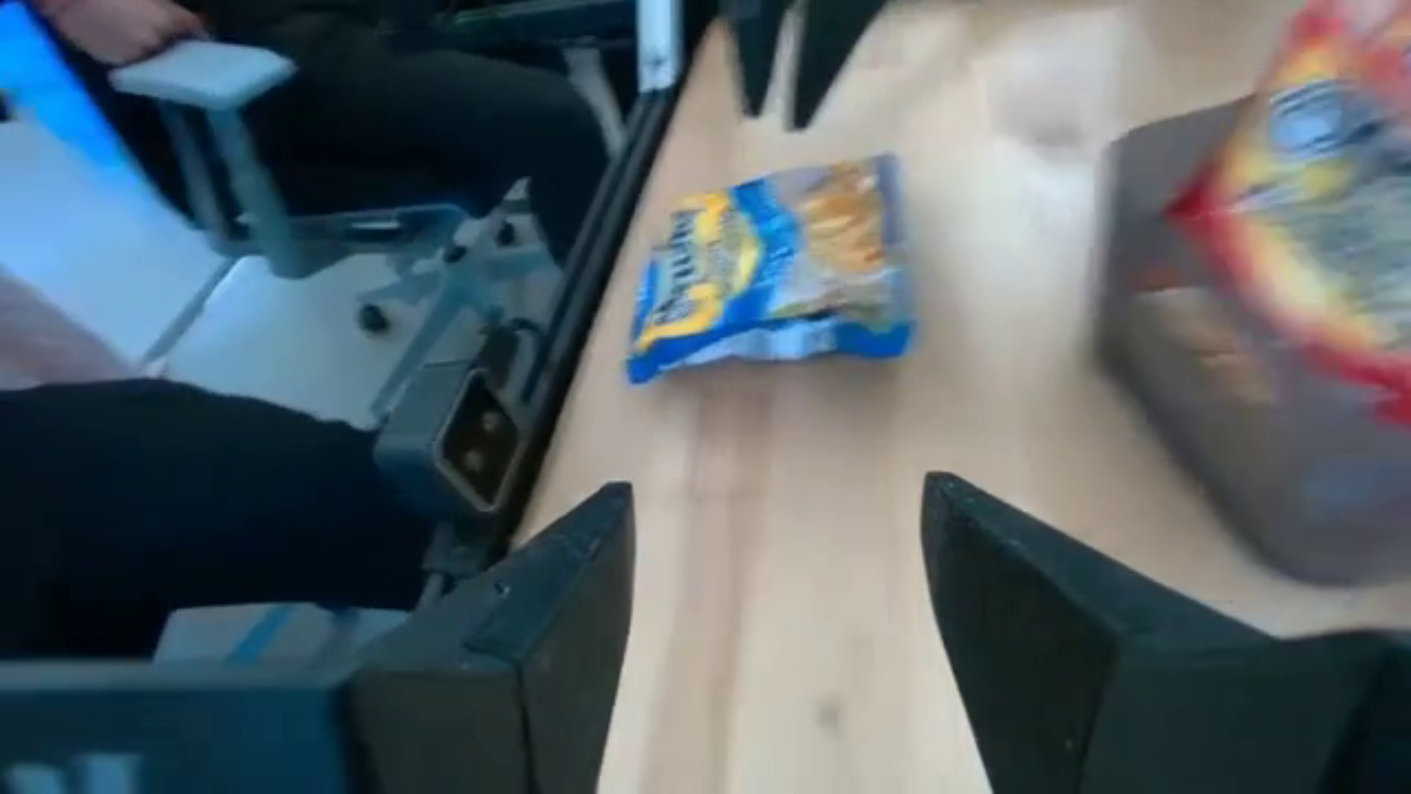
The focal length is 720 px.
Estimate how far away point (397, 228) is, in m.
1.155
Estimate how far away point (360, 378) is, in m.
1.413
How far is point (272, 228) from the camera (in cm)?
106.9
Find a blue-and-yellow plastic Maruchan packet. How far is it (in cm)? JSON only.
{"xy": [772, 285], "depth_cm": 29.2}
